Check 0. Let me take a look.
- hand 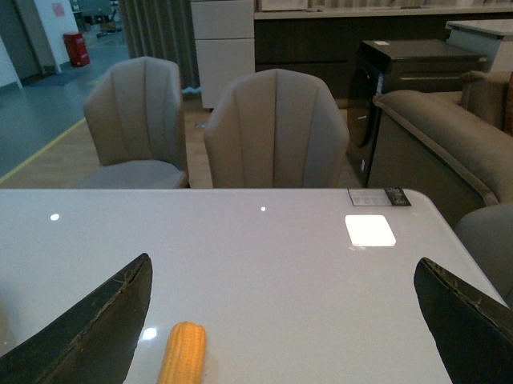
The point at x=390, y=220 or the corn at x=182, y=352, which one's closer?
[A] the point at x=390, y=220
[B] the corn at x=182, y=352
B
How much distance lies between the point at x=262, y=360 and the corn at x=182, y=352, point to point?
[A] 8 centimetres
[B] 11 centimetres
B
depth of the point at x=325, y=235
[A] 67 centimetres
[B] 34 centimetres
A
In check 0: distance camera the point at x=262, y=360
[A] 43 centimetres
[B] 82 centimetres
A
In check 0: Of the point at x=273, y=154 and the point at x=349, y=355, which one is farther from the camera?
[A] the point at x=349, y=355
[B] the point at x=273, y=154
B
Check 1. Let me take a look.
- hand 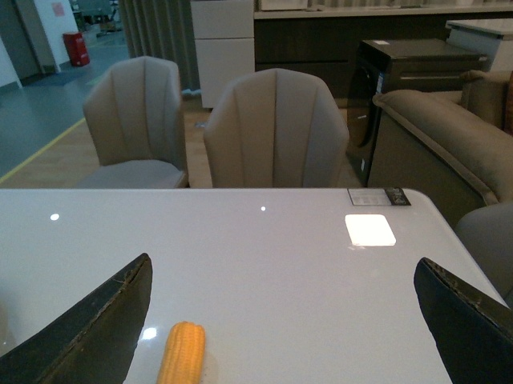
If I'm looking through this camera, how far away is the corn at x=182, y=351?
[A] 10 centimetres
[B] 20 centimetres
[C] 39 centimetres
C
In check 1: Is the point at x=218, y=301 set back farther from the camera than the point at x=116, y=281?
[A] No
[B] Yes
B
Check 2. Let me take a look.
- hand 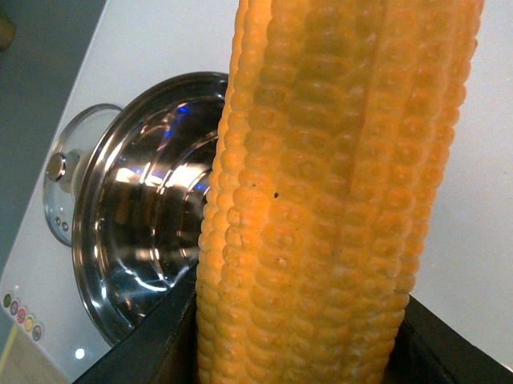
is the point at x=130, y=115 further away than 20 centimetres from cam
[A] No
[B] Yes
B
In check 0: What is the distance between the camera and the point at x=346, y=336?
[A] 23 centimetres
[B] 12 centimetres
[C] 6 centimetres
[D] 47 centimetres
D
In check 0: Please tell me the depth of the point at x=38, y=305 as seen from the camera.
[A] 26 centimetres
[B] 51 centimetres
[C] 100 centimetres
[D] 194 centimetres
B
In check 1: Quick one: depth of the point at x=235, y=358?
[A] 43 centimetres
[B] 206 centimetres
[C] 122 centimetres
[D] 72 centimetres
A
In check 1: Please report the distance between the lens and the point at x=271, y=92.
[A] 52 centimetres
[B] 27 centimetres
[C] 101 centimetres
C
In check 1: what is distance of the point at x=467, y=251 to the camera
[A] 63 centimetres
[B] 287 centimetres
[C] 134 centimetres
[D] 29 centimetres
A
